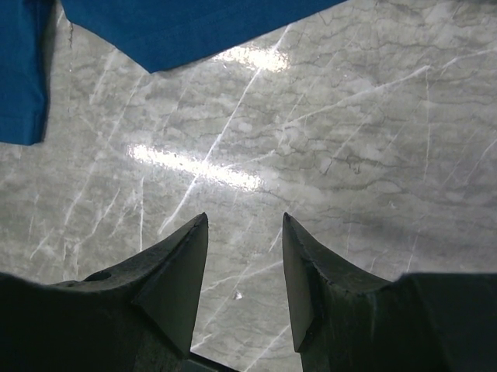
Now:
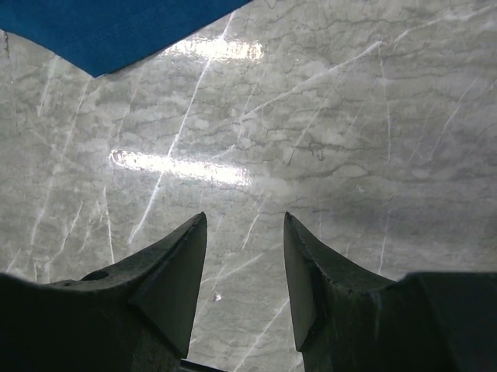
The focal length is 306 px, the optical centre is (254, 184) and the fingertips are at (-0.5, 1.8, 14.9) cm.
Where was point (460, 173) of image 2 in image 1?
[493, 200]
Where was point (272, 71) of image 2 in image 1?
[319, 84]
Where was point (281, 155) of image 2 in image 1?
[319, 165]
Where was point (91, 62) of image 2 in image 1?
[149, 59]
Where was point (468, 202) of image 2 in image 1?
out of view
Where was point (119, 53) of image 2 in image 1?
[176, 52]
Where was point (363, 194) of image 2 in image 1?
[395, 210]
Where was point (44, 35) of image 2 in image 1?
[110, 29]
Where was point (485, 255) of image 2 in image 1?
out of view
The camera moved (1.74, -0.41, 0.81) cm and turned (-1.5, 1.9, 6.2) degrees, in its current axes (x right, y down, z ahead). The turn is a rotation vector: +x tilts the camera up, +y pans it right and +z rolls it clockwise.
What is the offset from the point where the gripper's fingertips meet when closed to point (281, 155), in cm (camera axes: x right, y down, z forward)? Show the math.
Match in image 1: (319, 165)
Lens distortion: small
Without the rotation = (319, 165) rotated by (1.5, -1.9, -6.2) degrees = (306, 151)
Shift in x = 306 − 281 = 25 px
Pixels from centre = 306 − 254 = 52 px
Depth = (focal length × move right − pixels from centre × move ahead) ÷ shift = (306 × 1.74 − 52 × 0.81) ÷ 25 = (532.44 − 42.12) ÷ 25 = 490.32 ÷ 25 = 19.6 cm
Right of the camera = (x − centre x) × depth ÷ focal length = (281 − 254) × 19.6 ÷ 306 = 1.7 cm
Down from the camera = (y − centre y) × depth ÷ focal length = (155 − 184) × 19.6 ÷ 306 = -1.9 cm
From the fingertips = (right, down, depth) − fingertips = (1.7, -1.9, 19.6) − (-0.5, 1.8, 14.9) = (2.2, -3.7, 4.7) cm
Between the fingers? no
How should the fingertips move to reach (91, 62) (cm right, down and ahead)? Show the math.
Match in image 1: (149, 59)
Lens distortion: small
Without the rotation = (149, 59) rotated by (1.5, -1.9, -6.2) degrees = (123, 61)
Shift in x = 123 − 91 = 32 px
Pixels from centre = 123 − 254 = -131 px
Depth = (focal length × move right − pixels from centre × move ahead) ÷ shift = (306 × 1.74 − (-131) × 0.81) ÷ 32 = (532.44 − (-106.11)) ÷ 32 = 638.55 ÷ 32 = 20.0 cm
Right of the camera ≈ -10.9 cm
Down from the camera ≈ -8.1 cm
From the fingertips = (right, down, depth) − fingertips = (-10.9, -8.1, 20.0) − (-0.5, 1.8, 14.9) = (-10.4, -9.9, 5.1) cm
Between the fingers? no
